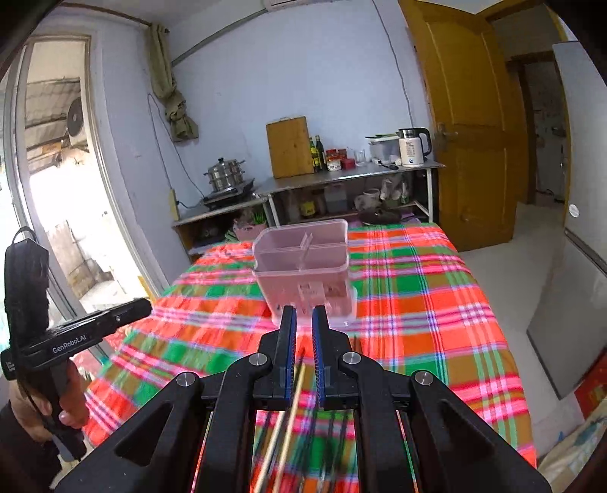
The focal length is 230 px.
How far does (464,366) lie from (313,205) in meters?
1.586

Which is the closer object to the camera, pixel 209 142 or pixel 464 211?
pixel 464 211

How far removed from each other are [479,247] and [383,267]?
5.534 feet

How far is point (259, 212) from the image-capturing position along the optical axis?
1496mm

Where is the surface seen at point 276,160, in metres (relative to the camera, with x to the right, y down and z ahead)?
(-0.194, -0.715, 1.684)

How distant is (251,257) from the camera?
0.655 metres

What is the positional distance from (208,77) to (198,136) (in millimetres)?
536

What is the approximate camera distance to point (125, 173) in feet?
3.493

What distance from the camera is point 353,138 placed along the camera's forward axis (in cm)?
157.4

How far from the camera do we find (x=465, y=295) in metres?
0.323

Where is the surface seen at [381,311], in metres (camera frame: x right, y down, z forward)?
(0.132, 0.095, 0.364)

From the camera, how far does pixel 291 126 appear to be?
60.56 inches

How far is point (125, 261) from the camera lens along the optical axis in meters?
1.407

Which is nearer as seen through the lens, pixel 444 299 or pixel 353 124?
pixel 444 299

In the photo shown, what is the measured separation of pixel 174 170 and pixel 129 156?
0.429 meters

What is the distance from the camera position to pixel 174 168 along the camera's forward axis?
4.898ft

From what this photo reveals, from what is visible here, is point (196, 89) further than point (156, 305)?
Yes
